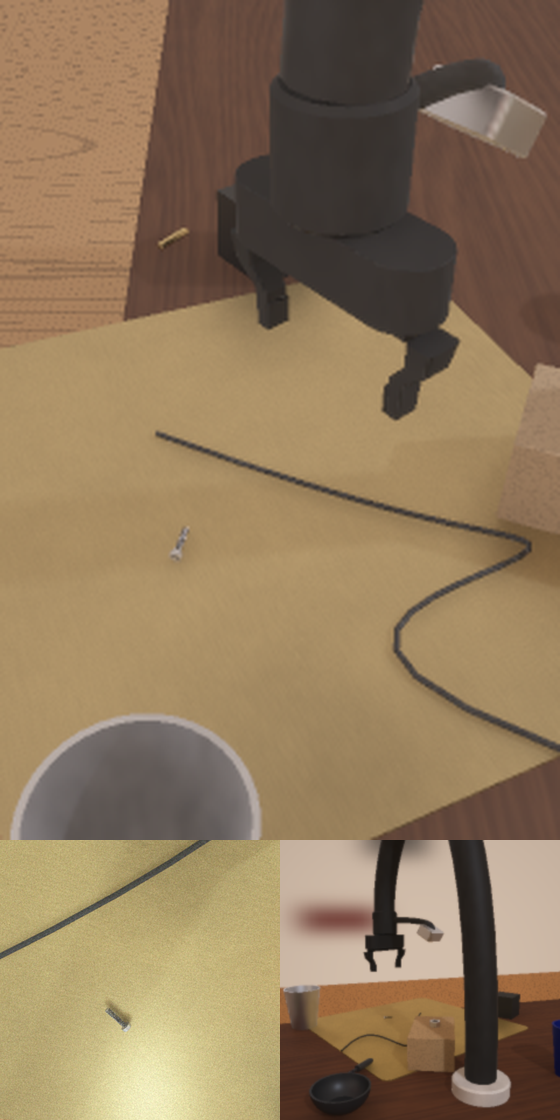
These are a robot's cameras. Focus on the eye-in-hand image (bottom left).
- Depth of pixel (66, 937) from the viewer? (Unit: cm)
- Approximately 24.4 cm
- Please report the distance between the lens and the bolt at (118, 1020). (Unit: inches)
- Approximately 10.6 in
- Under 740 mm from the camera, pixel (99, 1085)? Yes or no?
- Yes
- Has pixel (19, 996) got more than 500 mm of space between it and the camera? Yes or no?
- No
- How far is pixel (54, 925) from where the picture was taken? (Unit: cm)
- Approximately 23.8 cm
